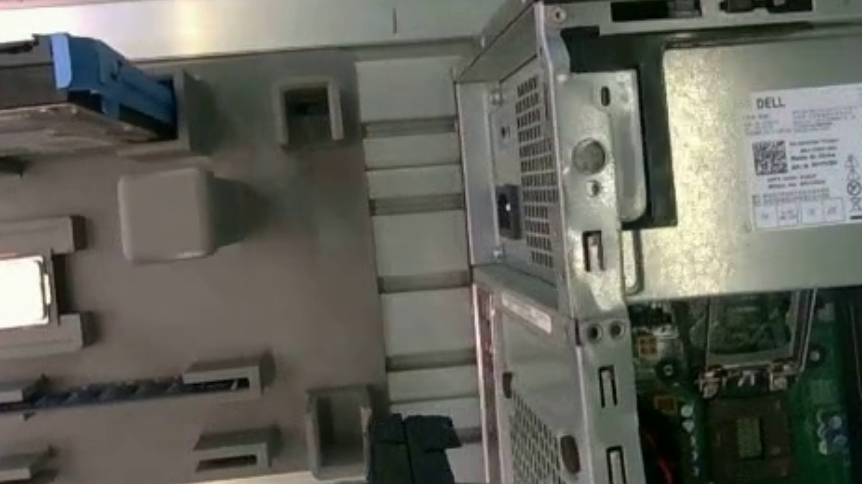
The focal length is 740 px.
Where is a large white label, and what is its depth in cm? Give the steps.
Location: (840, 155)
Edges: (849, 86), (860, 219)
Size in pixels = √((860 − 849)² + (219 − 86)²) = 133 px
Actual size ≈ 4.1 cm
Distance from the camera = focal length × actual size / size in pixels = 740 × 4.1 / 133 = 22.8 cm
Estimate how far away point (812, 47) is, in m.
0.22
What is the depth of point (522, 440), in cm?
28.2
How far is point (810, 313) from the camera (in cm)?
34.9
